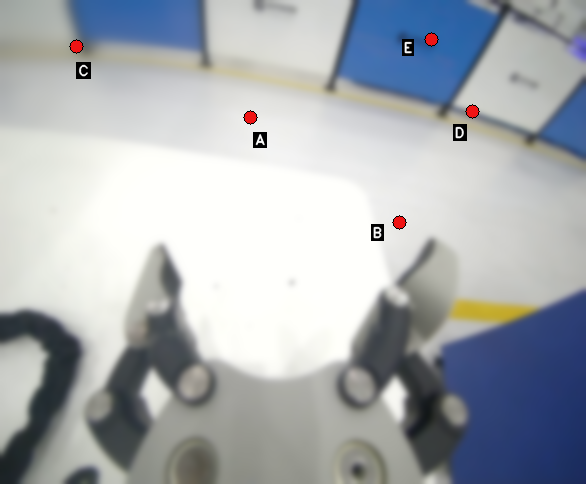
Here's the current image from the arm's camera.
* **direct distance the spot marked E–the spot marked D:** 3.5 ft
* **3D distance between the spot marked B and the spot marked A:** 4.6 ft
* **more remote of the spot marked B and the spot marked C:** The spot marked C
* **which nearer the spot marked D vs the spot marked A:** The spot marked A
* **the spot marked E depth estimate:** 6.6 ft
